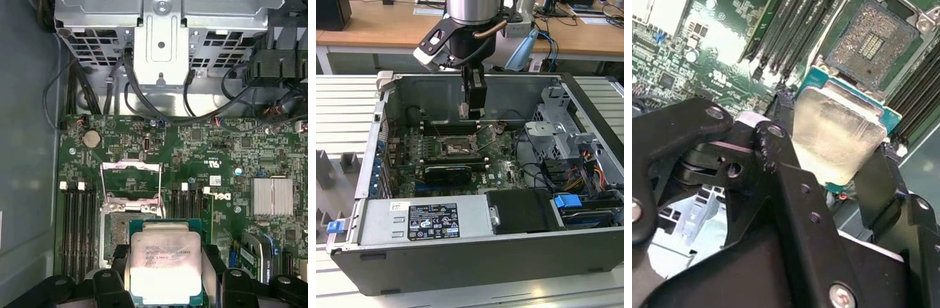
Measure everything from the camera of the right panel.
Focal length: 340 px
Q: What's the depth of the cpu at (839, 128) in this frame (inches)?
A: 5.6
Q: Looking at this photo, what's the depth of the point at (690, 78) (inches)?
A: 11.4
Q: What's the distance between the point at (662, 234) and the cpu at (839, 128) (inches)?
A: 8.3
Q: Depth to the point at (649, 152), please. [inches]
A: 3.1
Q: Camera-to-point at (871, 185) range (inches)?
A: 5.5
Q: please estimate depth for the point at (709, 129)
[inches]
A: 3.9
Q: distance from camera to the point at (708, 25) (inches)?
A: 10.4
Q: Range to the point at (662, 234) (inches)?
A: 11.4
